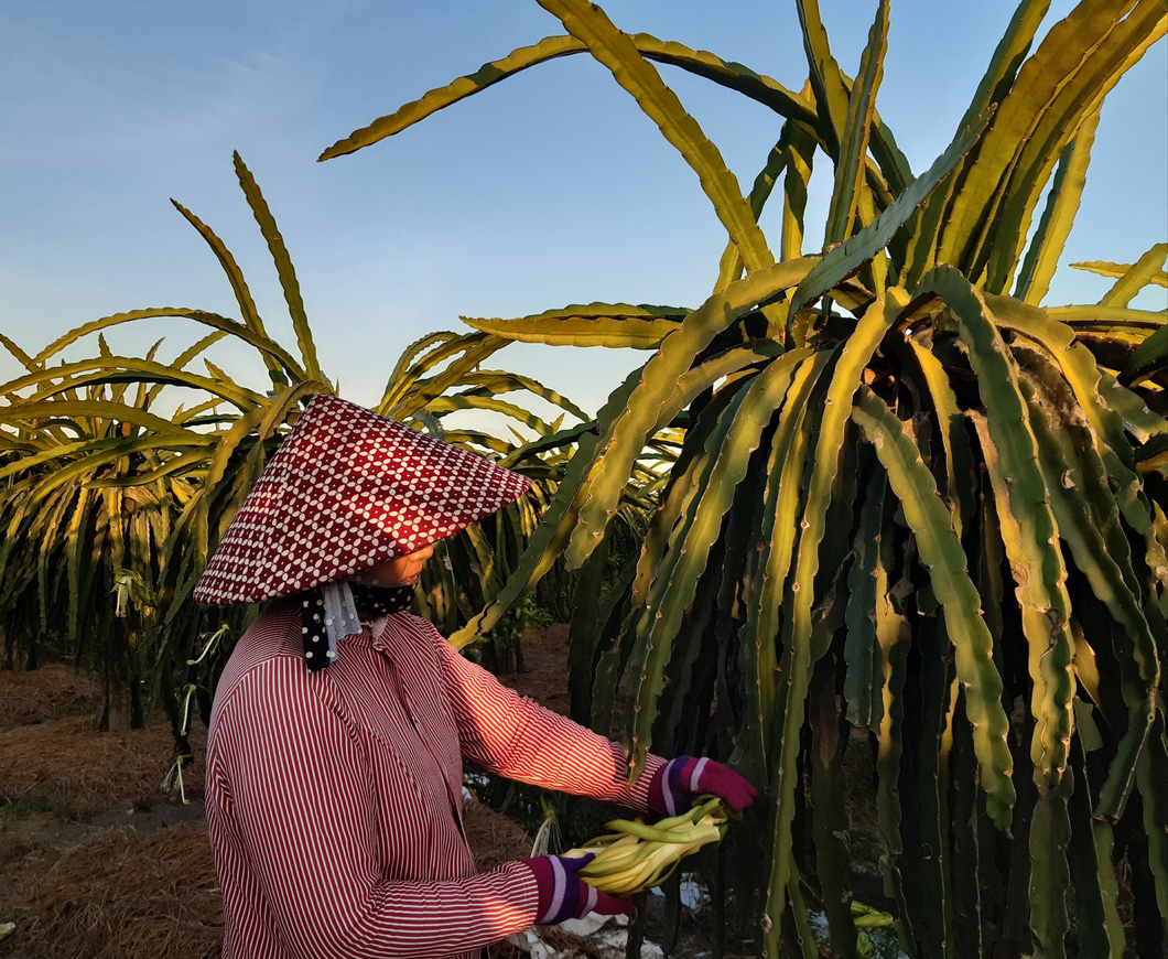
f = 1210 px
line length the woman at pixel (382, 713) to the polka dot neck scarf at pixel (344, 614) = 0.5ft
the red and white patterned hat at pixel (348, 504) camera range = 5.2ft
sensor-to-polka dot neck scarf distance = 5.1ft
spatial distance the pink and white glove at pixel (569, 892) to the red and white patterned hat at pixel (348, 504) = 1.9ft
